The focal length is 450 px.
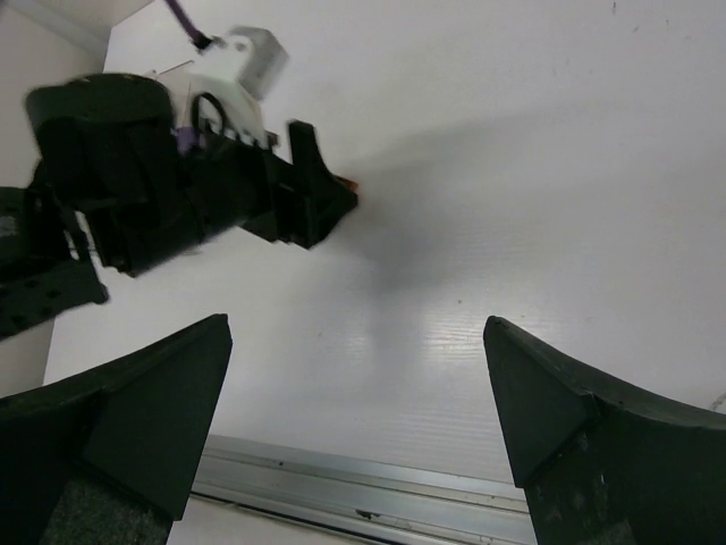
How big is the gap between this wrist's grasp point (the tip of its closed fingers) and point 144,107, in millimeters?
173

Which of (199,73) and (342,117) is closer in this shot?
(199,73)

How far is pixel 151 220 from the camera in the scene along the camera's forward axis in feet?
0.868

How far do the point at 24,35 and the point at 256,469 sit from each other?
0.858 m

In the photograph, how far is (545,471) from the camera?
97 millimetres

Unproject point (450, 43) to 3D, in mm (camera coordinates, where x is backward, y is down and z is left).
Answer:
(-425, -217, -75)

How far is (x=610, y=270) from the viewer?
0.316 metres

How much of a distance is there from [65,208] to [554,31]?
38.6 centimetres

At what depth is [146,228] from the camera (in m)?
0.268

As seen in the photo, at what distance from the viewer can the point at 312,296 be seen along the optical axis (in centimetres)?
45.1

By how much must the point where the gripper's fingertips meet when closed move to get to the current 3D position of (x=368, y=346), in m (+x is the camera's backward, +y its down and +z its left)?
(-0.257, 0.052, -0.001)

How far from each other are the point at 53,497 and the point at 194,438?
53 mm

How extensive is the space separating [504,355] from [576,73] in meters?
0.320

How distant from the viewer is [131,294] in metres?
0.620

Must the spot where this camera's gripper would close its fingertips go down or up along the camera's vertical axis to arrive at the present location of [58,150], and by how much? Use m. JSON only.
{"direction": "up", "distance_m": 0.077}

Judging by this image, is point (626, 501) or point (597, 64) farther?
point (597, 64)

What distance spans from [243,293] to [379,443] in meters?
0.231

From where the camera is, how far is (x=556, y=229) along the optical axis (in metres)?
0.341

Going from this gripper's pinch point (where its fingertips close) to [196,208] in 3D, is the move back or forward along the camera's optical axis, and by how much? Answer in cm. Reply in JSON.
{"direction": "forward", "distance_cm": 14.1}

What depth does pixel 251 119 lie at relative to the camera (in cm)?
29.6

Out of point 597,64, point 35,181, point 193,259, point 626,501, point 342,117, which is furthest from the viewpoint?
point 193,259

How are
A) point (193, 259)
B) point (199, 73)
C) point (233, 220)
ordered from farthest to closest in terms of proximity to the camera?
point (193, 259)
point (233, 220)
point (199, 73)

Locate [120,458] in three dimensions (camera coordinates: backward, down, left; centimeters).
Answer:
(-8.7, 3.7, 5.0)

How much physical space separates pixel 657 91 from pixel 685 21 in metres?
0.055

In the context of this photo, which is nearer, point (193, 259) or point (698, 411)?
point (698, 411)

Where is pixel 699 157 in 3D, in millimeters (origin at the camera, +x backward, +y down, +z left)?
(-301, -77, -223)

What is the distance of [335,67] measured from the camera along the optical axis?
1.642ft
